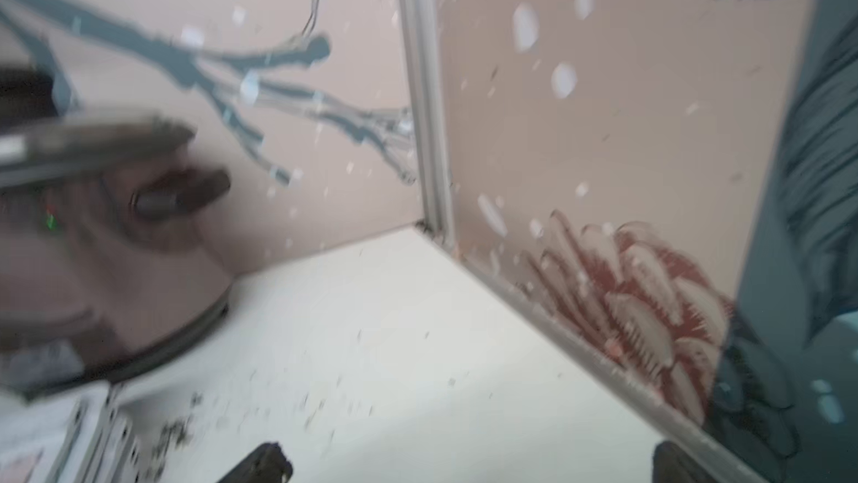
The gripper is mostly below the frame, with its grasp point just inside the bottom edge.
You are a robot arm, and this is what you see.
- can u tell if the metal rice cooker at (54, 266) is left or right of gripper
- Left.
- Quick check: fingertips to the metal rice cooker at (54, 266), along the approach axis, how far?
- 15.3 cm.
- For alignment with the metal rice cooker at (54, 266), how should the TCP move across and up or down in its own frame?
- Left 27.9 cm, down 3.3 cm.
